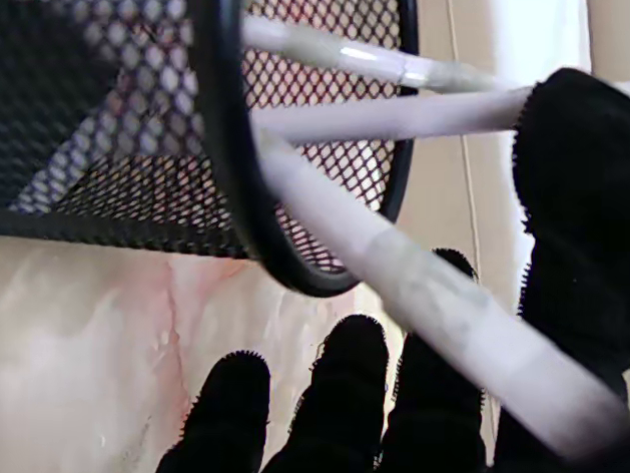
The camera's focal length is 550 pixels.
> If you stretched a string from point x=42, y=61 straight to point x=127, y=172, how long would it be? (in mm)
They're about 22 mm apart.
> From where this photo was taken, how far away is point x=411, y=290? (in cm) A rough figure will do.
8 cm, roughly.
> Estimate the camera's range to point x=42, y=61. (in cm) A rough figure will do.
It's 10 cm away.
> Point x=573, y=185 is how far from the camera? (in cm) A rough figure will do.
Point x=573, y=185 sits about 7 cm away.
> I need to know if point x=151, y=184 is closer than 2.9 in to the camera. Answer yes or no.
No
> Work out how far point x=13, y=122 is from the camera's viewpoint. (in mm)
Point x=13, y=122 sits about 104 mm away.
